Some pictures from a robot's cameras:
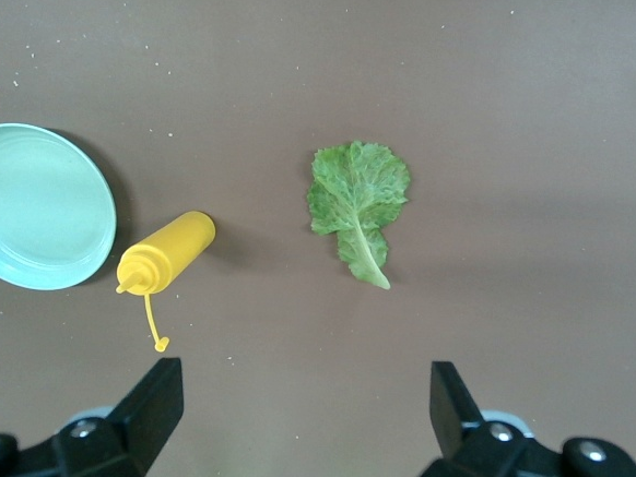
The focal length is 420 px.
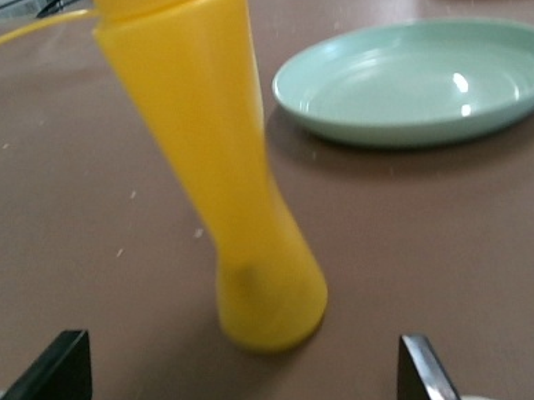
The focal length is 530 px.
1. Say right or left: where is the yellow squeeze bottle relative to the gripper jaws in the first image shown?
left
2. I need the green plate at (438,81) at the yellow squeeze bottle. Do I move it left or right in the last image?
left
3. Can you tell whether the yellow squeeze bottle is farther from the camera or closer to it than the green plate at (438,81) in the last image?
closer
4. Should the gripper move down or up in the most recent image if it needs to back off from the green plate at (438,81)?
down
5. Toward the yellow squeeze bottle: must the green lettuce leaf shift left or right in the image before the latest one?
left
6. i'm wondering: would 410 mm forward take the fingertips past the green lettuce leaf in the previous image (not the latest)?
yes
